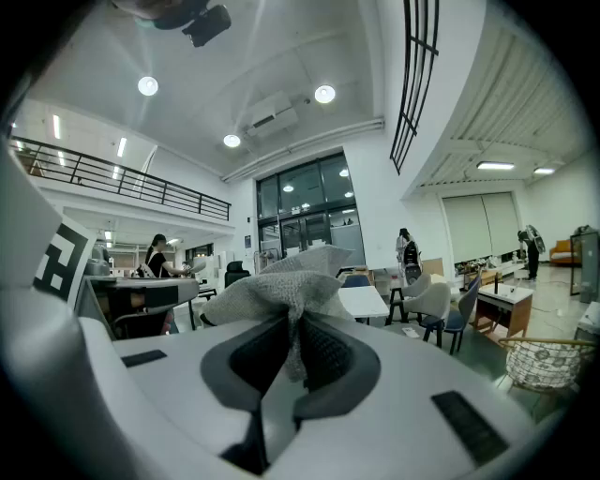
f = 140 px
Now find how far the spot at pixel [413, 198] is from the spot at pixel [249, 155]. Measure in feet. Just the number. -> 19.0
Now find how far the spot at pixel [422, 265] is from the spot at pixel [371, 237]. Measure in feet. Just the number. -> 5.1
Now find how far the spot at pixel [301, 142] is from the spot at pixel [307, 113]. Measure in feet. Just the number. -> 3.3
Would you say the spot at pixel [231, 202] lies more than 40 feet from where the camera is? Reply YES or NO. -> NO.
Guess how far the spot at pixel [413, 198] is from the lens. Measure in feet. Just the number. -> 10.0
